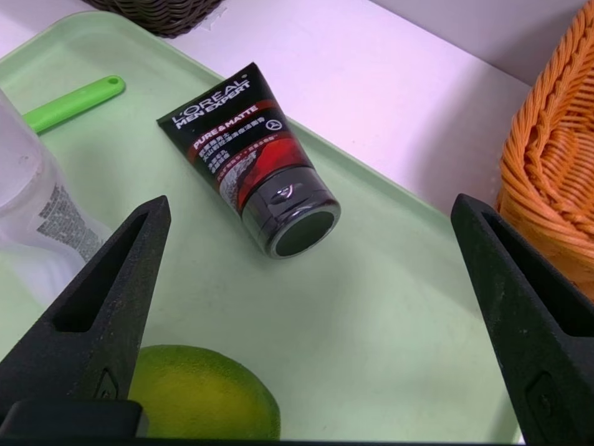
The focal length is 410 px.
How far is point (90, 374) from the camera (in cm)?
6.9
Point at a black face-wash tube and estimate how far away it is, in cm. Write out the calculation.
Location: (228, 130)
Edge pixels: (219, 192), (299, 144)
Span in pixels = sqrt((299 - 219)^2 + (192 - 144)^2) = 93 px
Actual span ≈ 5.2 cm
Depth = focal length * actual span / span in pixels = 410 * 5.2 / 93 = 22.9 cm
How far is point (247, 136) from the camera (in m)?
0.23
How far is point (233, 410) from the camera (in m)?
0.15
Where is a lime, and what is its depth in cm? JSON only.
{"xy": [203, 397], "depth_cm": 15.0}
